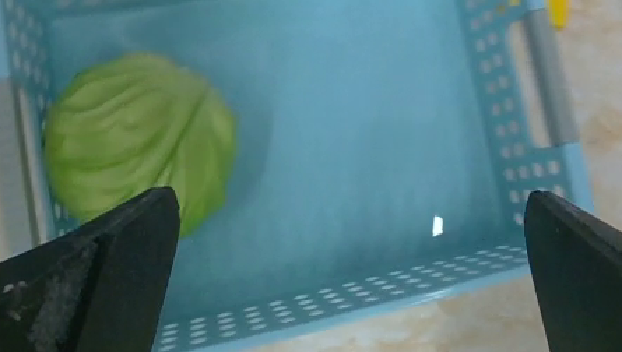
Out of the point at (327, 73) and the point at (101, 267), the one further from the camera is the point at (327, 73).
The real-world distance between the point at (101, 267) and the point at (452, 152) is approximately 0.328 metres.
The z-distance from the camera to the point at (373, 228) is 0.393 metres.
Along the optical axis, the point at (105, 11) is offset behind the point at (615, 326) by 0.275 metres.
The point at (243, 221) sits 0.380 metres from the camera.
